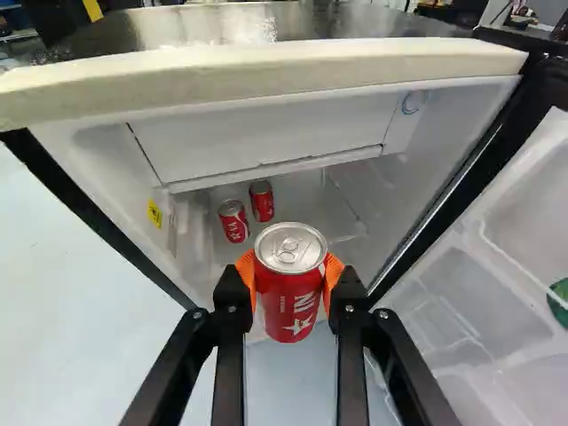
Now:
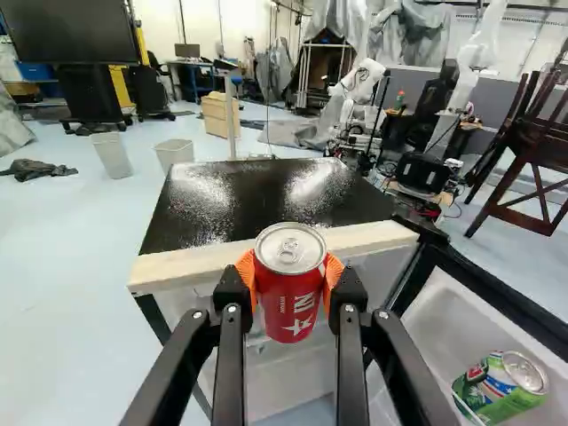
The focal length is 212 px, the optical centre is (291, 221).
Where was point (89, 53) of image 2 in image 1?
out of view
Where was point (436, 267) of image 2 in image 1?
[553, 109]
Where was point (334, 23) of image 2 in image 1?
out of view
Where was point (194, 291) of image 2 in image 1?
[124, 140]
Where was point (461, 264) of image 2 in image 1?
out of view
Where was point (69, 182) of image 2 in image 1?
hidden
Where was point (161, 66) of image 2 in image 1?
out of view
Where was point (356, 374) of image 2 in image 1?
on the gripper
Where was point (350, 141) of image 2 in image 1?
hidden
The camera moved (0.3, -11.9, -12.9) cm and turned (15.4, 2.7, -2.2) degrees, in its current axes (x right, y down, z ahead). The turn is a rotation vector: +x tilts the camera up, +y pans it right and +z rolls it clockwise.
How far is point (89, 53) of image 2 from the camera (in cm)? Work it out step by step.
Same point in image 1: out of view, so can't triangulate
Depth by eye ≈ 266.2 cm
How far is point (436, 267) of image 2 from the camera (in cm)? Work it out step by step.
Same point in image 1: (553, 109)
Lens distortion: too large to triangulate
Depth by eye ≈ 35.4 cm
